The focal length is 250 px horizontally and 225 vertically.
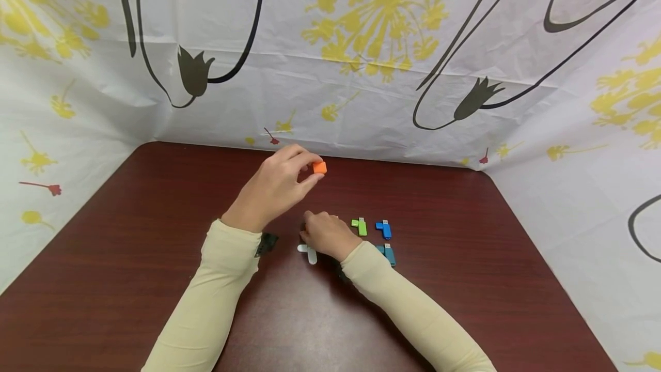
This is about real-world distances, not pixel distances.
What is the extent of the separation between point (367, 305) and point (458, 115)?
50.5 centimetres

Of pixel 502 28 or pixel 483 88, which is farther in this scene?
pixel 483 88

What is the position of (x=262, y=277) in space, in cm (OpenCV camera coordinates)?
(-11.5, 18.6, 44.9)

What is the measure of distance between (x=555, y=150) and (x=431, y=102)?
0.31 m

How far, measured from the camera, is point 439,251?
20.80 inches

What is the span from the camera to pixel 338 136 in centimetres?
63.4

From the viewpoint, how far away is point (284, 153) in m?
0.33

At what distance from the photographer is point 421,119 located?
1.923 feet

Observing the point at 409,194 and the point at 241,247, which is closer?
the point at 241,247

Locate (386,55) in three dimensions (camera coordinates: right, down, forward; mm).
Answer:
(120, -279, 478)

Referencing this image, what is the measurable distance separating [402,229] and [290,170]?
1.158 ft

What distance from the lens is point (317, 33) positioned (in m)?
0.44

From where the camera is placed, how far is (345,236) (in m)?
0.41

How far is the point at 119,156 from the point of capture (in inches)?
24.08

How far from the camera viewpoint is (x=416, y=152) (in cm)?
67.0

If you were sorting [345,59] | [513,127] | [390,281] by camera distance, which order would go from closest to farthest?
1. [390,281]
2. [345,59]
3. [513,127]

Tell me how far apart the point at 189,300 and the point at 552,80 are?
782 mm

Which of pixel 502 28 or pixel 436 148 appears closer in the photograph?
pixel 502 28

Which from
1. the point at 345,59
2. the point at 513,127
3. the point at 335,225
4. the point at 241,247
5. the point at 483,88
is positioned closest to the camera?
the point at 241,247

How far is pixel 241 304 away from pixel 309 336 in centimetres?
12.7

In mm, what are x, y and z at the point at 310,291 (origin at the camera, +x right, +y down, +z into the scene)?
(-26, 211, 443)

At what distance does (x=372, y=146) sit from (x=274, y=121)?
0.26 metres

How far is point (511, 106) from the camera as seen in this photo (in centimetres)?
57.5
